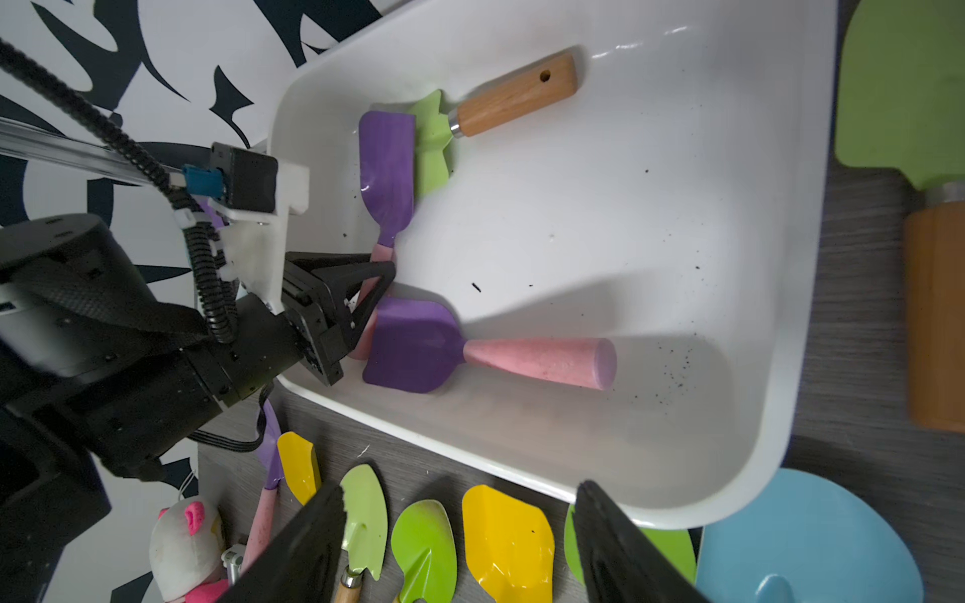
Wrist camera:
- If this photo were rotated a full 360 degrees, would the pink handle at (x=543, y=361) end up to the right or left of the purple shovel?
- Right.
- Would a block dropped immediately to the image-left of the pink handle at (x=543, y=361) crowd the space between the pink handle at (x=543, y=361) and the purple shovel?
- Yes.
